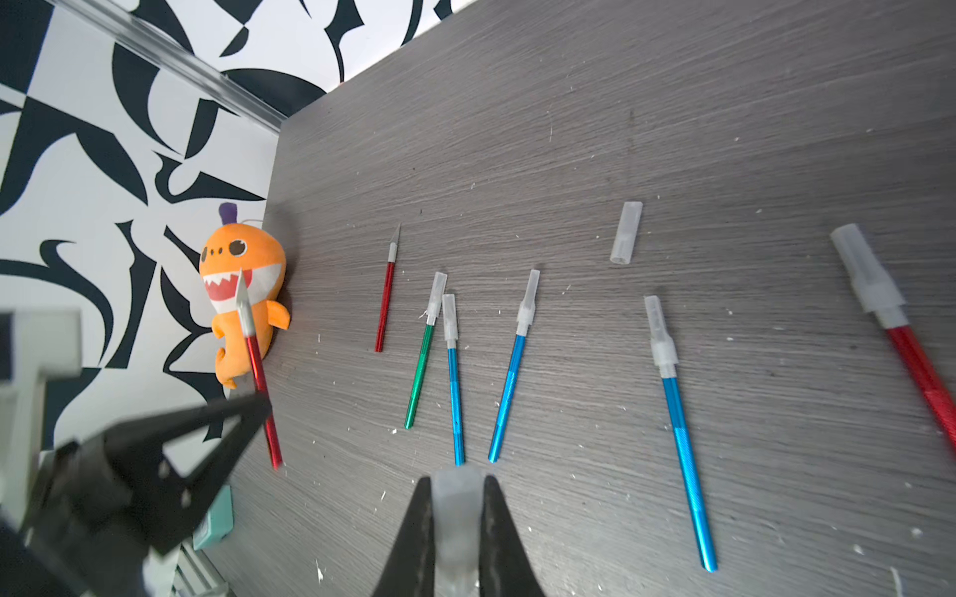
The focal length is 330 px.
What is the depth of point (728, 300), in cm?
19.8
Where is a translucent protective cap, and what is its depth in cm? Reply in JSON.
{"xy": [456, 517], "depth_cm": 8.0}
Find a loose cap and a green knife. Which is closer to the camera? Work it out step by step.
Loose cap: at (627, 231), depth: about 23.5 cm
Green knife: at (420, 372), depth: about 32.6 cm
Comparison: 23.5 < 32.6
Closer: loose cap
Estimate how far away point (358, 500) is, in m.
0.35
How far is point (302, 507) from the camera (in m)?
0.41
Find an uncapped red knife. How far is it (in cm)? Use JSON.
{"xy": [386, 305], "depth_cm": 37.6}
